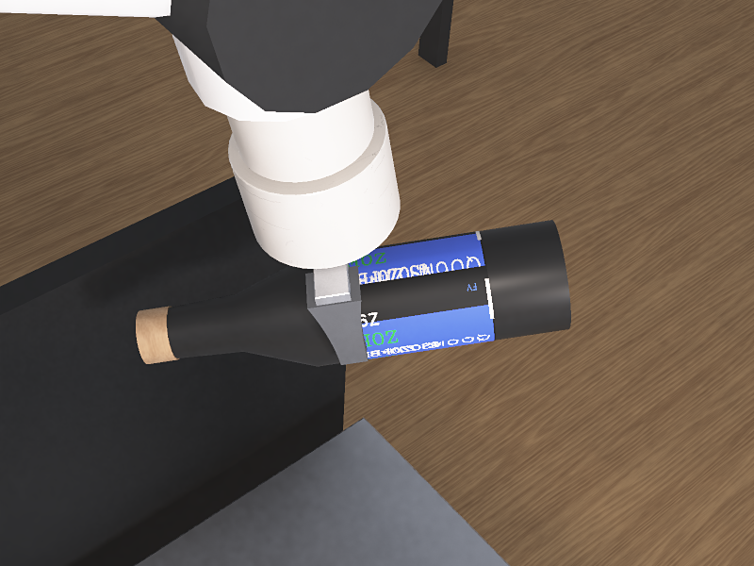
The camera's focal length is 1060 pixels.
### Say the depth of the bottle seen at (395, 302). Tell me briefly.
551 mm or so.

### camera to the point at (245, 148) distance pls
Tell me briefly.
Its depth is about 461 mm.

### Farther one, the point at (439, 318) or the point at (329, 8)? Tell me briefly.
That would be the point at (439, 318).

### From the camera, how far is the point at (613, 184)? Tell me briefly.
Estimated at 2061 mm.

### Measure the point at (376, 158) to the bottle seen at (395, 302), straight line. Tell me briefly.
Just about 104 mm.

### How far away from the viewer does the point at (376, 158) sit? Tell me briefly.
I'd estimate 470 mm.

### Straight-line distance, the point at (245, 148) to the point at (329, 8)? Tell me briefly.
I'd say 107 mm.

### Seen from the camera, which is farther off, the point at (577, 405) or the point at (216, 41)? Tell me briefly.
the point at (577, 405)

